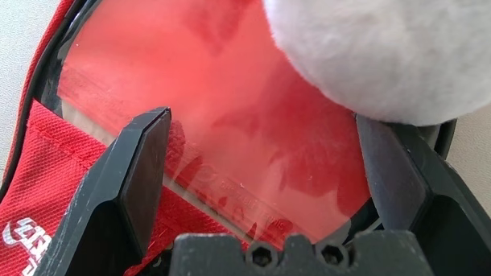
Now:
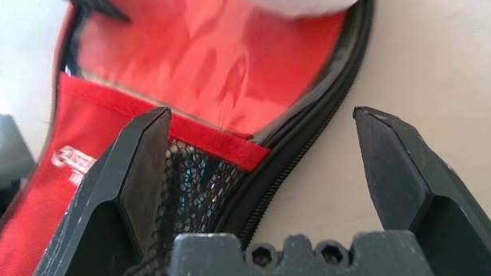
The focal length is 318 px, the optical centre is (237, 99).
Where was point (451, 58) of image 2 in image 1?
out of view
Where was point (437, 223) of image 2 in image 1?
on the gripper
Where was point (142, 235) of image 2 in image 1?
on the gripper
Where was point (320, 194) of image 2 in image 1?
out of view
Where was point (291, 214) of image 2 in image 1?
out of view
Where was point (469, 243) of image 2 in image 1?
on the gripper
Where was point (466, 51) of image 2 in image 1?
out of view
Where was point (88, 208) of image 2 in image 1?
on the gripper
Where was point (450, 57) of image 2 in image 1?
out of view
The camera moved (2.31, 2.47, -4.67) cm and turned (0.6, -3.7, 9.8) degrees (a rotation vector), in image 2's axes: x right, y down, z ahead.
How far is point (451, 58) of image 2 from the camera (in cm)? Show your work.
In image 1: out of view, so can't triangulate
Estimated depth ≈ 15.8 cm
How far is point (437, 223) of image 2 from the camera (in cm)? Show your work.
In image 1: it moves with the camera, so can't triangulate
Estimated depth ≈ 7.5 cm
